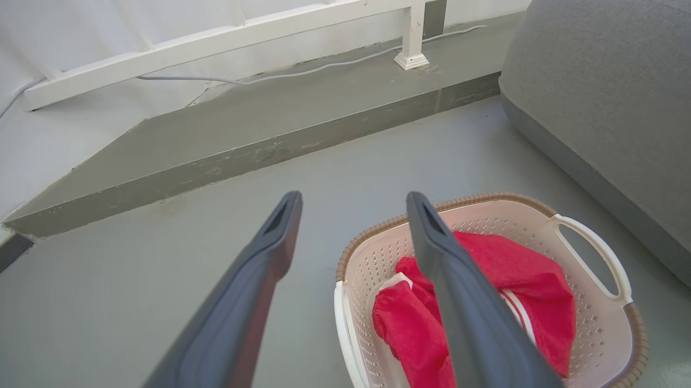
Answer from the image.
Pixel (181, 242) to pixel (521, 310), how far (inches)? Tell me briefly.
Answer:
Approximately 23 inches.
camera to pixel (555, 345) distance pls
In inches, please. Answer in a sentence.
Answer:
That's 11 inches.
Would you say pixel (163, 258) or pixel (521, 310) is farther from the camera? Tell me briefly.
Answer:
Pixel (163, 258).
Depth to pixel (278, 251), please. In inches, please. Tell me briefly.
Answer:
Maybe 3 inches.
